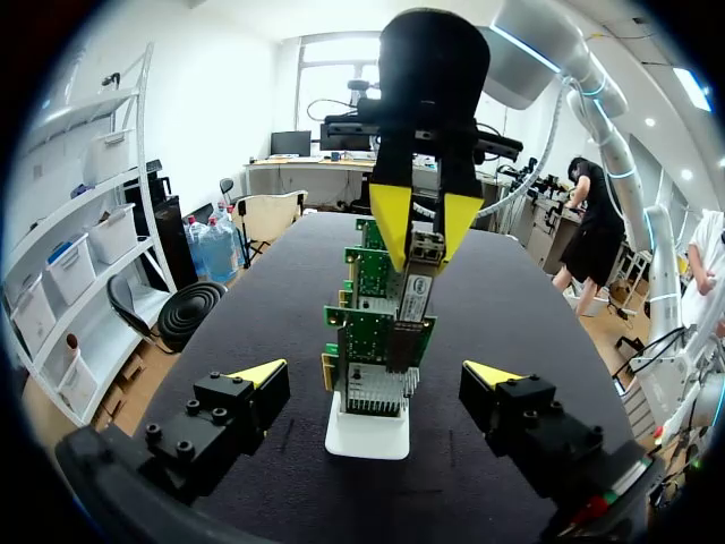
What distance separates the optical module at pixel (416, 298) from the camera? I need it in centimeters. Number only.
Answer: 11.7
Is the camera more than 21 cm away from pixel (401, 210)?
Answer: no
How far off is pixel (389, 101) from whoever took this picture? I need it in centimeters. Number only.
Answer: 13.6
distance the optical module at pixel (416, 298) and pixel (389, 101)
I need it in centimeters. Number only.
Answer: 13.7
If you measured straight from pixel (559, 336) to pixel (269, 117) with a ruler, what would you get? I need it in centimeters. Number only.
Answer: 366.1
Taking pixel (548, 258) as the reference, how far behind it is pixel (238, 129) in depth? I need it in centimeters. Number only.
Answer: 44.8
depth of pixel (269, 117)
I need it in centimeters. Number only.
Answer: 252.4
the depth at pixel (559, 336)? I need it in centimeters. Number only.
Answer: 32.1
